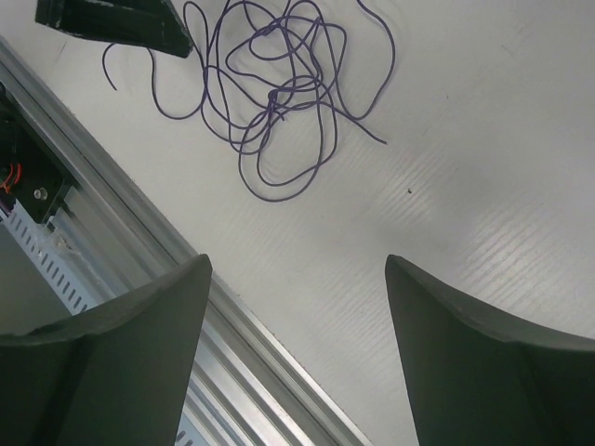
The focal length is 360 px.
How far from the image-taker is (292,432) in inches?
12.13

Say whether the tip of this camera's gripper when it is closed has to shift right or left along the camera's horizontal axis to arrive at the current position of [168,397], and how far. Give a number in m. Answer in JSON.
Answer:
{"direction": "left", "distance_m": 0.038}

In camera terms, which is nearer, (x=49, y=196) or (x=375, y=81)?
(x=375, y=81)

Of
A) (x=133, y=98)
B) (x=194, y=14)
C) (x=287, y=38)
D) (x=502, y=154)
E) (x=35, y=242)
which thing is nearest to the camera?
(x=502, y=154)

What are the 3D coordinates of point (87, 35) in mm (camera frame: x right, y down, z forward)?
(-120, -108, 201)

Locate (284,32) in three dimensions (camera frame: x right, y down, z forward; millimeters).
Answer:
(-12, -156, 288)

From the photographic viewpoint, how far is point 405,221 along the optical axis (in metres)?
0.266

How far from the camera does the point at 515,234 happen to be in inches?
9.58

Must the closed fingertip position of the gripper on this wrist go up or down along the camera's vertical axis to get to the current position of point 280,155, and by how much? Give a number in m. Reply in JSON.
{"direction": "up", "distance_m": 0.076}

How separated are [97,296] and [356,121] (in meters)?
0.318

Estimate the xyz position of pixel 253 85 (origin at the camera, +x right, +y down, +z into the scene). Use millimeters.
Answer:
(-38, -118, 300)

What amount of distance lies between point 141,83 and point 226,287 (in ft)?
0.684

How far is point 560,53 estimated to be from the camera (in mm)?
228

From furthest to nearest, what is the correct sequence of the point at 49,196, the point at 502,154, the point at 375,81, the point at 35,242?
the point at 35,242
the point at 49,196
the point at 375,81
the point at 502,154

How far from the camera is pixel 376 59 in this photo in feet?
0.873

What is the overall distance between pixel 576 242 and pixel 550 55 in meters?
0.123

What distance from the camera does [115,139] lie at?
353mm

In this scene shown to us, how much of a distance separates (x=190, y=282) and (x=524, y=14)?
0.266 meters

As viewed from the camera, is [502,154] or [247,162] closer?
[502,154]

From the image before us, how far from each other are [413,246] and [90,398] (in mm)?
235

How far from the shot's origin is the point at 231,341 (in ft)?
1.058

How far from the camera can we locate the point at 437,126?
0.837 ft

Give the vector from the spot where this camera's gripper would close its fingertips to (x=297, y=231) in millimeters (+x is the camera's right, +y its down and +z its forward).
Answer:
(0, -13, 146)

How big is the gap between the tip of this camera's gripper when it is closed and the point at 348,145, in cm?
15.6

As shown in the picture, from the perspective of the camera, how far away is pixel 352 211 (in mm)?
279

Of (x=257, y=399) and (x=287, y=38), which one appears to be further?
(x=257, y=399)

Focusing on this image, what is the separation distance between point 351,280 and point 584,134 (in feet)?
0.596
